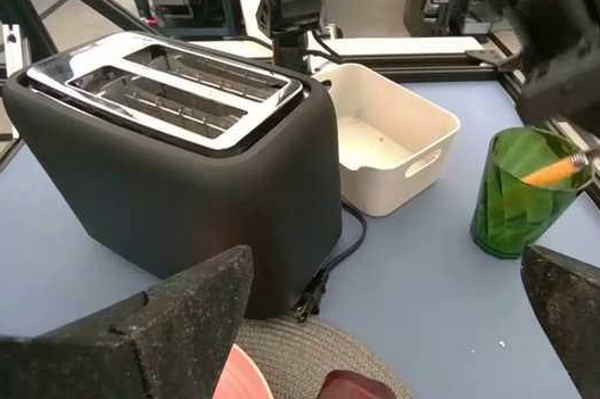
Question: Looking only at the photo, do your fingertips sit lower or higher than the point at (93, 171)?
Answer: Lower.

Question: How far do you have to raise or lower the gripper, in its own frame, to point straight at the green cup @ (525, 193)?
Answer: Down 5.4 cm.

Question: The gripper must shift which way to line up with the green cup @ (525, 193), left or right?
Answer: Right.

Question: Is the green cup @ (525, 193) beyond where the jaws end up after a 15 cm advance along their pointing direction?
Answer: Yes.

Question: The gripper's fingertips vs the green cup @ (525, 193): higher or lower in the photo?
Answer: Lower.

